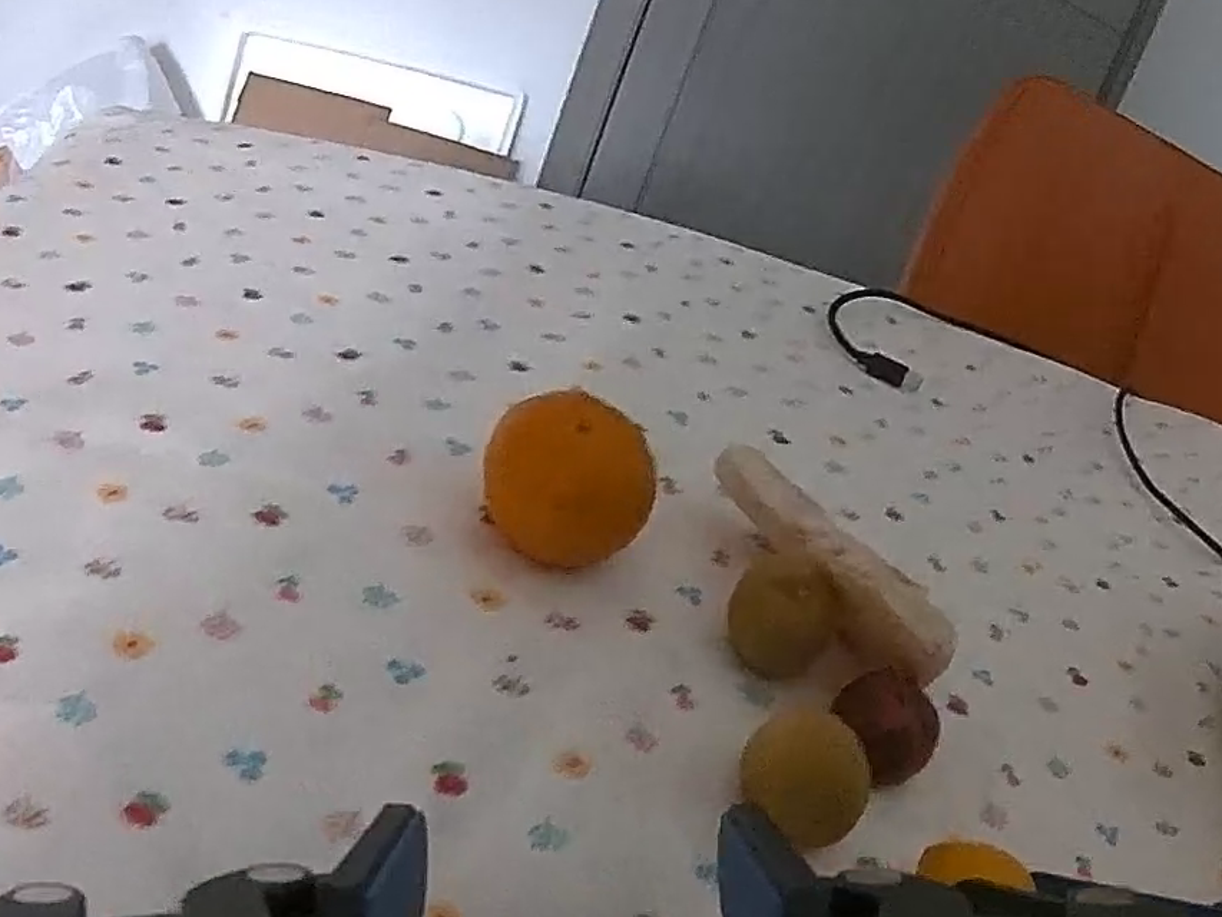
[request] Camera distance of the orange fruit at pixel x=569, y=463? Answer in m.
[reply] 0.244 meters from the camera.
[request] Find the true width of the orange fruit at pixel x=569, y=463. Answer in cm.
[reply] Best guess: 4.1 centimeters.
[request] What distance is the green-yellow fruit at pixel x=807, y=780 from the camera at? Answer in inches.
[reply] It's about 8.1 inches away.
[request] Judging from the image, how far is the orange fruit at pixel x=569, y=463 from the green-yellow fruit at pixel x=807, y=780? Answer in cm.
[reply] 9.0 centimeters or so.
